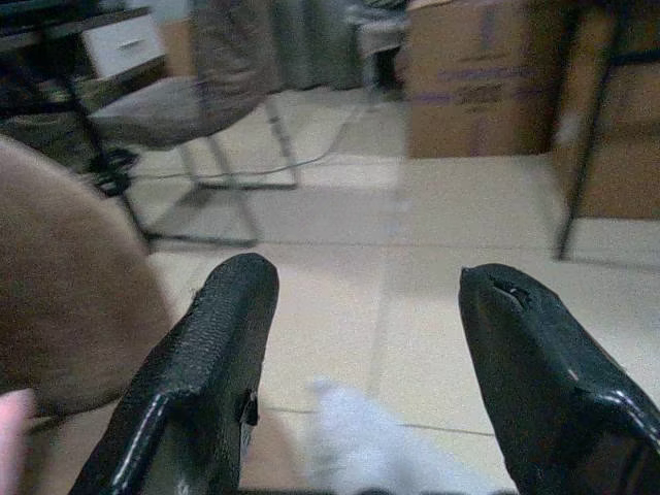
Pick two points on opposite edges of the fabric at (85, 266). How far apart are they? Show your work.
Real span ≈ 22.4 cm
Endpoints: (85, 187), (85, 409)
Span in pixels = 409 - 187 = 222 px
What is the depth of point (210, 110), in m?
1.055
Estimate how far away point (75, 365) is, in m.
0.402
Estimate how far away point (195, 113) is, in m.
1.069
